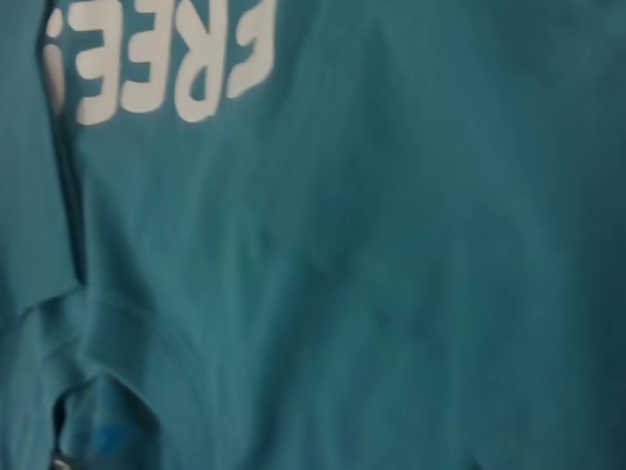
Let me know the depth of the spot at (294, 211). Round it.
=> 11 in
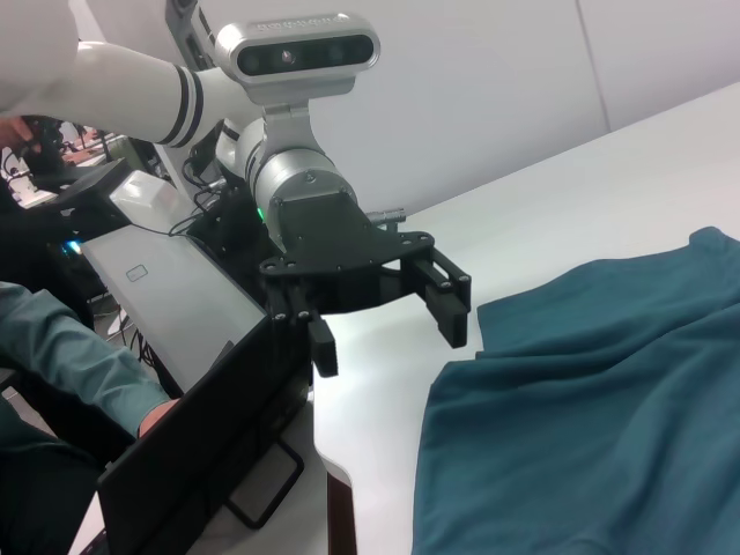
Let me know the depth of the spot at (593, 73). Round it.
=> 34 in
